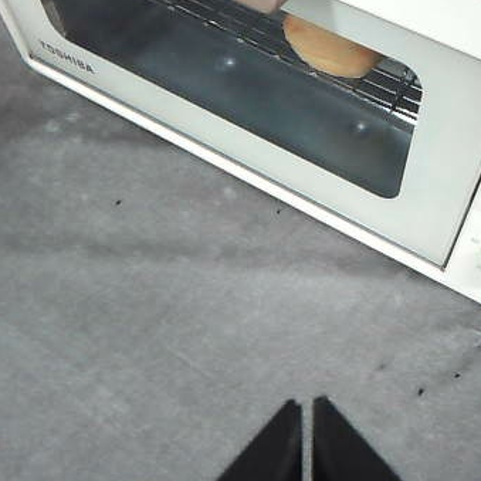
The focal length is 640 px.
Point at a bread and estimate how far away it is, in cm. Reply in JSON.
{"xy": [331, 54], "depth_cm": 29.1}
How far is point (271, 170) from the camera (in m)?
0.370
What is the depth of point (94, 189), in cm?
40.4
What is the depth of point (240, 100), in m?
0.418
